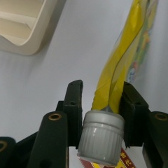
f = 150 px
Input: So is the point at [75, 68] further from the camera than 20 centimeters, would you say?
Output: Yes
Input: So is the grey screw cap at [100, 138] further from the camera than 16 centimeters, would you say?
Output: No
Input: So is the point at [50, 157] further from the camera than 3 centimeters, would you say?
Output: Yes
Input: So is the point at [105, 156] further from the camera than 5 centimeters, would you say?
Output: Yes
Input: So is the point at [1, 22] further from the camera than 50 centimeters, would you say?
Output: No
